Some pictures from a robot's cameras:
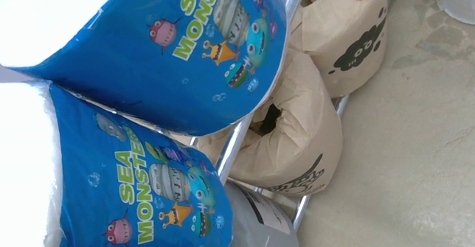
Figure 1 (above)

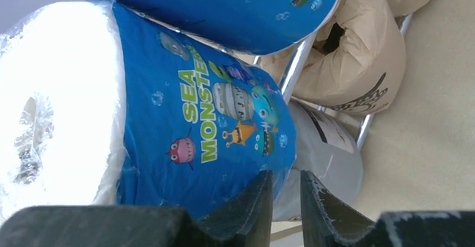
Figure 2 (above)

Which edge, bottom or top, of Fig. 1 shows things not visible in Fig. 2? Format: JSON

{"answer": "top"}

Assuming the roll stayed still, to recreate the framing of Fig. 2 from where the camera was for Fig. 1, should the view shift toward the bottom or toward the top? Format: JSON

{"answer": "toward the bottom"}

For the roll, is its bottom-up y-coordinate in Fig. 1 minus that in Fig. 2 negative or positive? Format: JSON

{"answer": "negative"}

